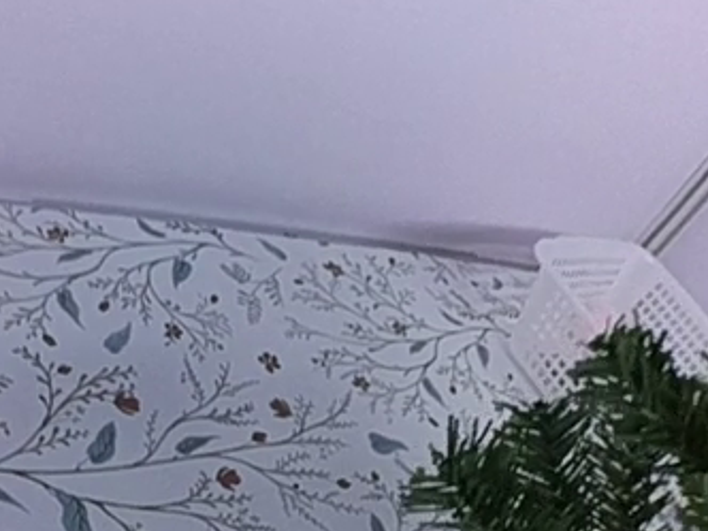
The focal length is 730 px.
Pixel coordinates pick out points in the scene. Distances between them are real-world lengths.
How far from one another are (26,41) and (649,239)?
82.1 cm

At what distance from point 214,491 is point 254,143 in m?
0.291

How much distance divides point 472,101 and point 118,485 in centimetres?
44.9

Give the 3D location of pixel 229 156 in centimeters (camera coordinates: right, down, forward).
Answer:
(-9.9, -8.8, 57.4)

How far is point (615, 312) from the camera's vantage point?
2.574 ft

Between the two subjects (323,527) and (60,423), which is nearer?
(60,423)

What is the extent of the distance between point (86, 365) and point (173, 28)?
0.762 feet

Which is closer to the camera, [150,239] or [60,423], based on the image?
[60,423]

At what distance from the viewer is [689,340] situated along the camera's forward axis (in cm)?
73.5

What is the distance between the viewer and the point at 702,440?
6.96 inches

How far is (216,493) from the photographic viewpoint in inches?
15.47

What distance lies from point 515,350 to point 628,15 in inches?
13.31

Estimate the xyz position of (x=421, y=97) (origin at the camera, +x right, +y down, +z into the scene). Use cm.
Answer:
(5.7, -14.5, 61.2)

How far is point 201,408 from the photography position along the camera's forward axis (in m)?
0.436

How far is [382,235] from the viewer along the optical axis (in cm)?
73.0

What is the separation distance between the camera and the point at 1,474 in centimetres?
33.1

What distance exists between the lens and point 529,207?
802 millimetres

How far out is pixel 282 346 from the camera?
20.29 inches

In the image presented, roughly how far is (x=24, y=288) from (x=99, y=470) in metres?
0.137

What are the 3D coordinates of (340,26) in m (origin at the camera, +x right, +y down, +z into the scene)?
(-0.010, -0.179, 0.526)

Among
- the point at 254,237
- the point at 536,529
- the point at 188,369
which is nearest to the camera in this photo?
the point at 536,529

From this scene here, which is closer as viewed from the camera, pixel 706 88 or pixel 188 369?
pixel 188 369

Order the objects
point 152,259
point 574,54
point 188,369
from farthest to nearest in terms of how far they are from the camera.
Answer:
point 574,54 → point 152,259 → point 188,369
